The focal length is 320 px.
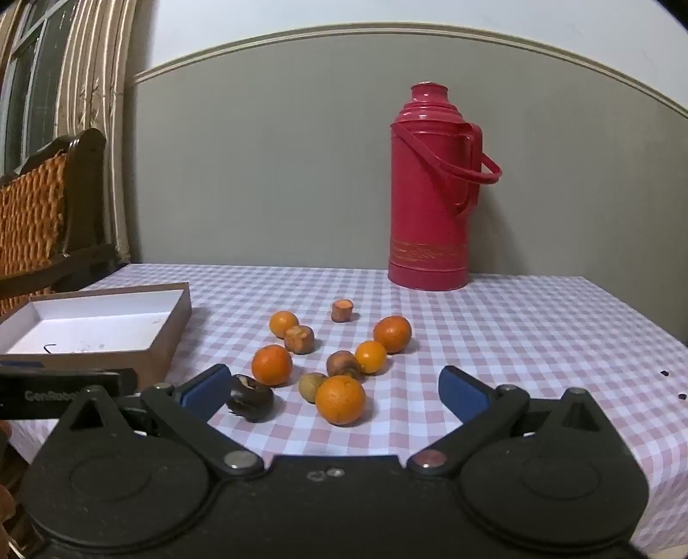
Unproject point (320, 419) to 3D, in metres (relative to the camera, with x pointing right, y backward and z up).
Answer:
(-0.013, -0.240, -0.101)

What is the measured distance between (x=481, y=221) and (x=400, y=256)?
0.224 meters

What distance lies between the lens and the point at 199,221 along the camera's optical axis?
732 mm

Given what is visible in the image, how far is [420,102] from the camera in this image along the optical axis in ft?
1.523

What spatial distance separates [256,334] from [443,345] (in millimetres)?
223

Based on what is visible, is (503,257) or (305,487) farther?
(503,257)

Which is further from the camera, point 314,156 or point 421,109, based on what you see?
point 314,156

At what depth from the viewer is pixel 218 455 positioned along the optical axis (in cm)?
5.7

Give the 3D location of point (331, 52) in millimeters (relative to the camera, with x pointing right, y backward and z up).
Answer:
(-9, -560, 523)

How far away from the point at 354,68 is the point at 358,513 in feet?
2.404

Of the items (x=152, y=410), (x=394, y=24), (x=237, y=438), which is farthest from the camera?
(x=394, y=24)

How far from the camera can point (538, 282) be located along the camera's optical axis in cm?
56.5

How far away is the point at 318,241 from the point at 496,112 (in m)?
0.488

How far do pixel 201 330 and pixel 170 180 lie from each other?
52.8 centimetres

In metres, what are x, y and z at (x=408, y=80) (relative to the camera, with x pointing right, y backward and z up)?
(0.151, -0.555, 0.442)

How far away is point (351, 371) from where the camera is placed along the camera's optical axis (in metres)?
0.278

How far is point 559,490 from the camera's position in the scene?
3.9 cm

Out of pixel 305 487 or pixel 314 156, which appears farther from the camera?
pixel 314 156

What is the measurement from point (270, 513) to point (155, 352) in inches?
10.87

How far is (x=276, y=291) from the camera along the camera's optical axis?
535mm

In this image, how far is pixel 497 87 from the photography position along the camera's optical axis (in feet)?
1.708

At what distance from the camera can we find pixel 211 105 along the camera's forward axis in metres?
0.638

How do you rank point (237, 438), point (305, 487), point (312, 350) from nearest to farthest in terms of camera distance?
point (305, 487)
point (237, 438)
point (312, 350)
